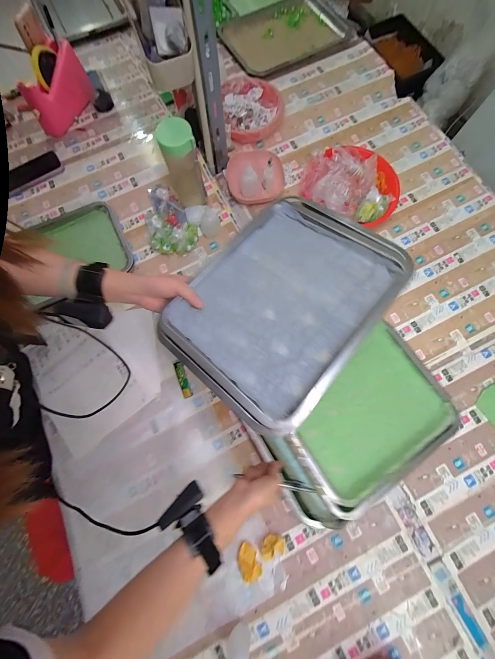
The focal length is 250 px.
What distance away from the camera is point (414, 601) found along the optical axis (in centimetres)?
45.8

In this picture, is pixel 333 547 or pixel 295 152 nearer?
pixel 333 547

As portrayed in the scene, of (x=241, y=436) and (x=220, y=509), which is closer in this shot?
(x=220, y=509)

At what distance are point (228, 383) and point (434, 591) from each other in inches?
22.77

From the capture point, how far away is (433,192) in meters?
0.656

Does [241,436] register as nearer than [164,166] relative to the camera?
Yes

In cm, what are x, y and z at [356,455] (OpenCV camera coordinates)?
(20.1, 23.2, 45.2)

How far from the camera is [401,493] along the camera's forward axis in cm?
49.4

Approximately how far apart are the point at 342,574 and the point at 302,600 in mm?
89

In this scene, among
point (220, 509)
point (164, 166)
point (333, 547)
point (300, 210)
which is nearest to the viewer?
point (220, 509)

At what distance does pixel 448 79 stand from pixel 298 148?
1.489 m

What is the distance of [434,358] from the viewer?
21.77 inches

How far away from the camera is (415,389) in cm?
49.1

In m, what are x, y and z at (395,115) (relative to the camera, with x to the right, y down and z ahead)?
(0.433, -0.626, 0.718)

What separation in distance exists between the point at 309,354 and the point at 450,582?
54.4 centimetres

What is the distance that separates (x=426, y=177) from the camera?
664mm

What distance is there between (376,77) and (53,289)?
102.7 centimetres

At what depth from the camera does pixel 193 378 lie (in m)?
0.550

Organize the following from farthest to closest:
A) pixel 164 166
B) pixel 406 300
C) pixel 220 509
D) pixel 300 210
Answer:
pixel 164 166 → pixel 406 300 → pixel 300 210 → pixel 220 509

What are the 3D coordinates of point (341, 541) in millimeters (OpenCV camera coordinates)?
(182, 411, 478)

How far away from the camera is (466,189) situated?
2.137 ft

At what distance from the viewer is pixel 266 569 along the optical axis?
469mm

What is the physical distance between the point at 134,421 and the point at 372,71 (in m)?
1.158
